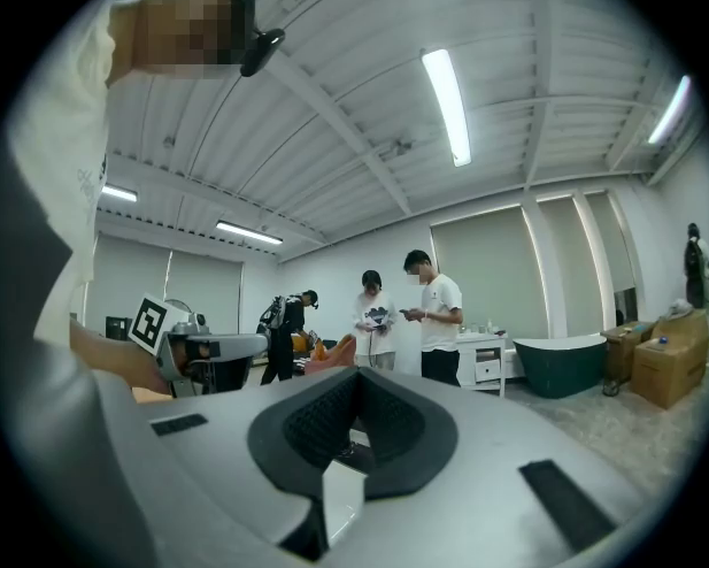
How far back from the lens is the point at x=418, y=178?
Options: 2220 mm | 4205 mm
2220 mm
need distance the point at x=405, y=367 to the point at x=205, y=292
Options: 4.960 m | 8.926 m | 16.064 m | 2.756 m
4.960 m
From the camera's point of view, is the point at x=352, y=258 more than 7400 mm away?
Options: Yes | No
No
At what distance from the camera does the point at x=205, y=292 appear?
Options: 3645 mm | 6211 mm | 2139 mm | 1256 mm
3645 mm
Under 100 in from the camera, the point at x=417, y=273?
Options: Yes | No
Yes
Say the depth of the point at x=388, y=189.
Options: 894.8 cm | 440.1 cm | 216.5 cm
216.5 cm
